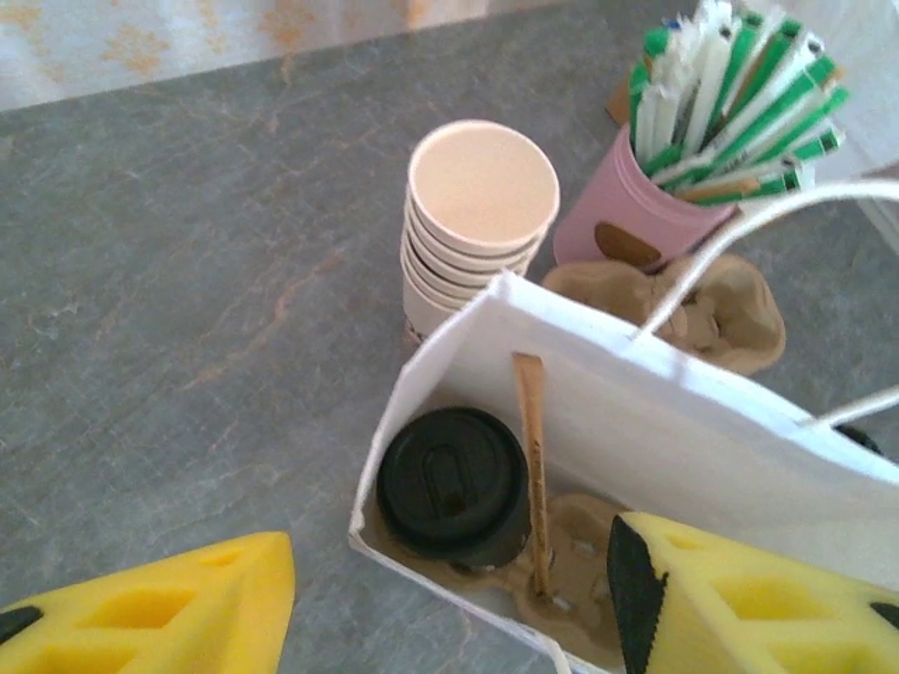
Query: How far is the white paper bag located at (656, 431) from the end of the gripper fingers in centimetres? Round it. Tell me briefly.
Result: 22 cm.
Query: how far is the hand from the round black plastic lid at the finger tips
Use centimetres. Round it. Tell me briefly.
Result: Looks like 22 cm.
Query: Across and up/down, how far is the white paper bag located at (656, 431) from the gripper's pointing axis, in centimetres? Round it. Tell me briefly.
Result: You'd move 10 cm right and 9 cm down.
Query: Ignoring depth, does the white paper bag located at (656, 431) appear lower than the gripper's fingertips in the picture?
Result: No.
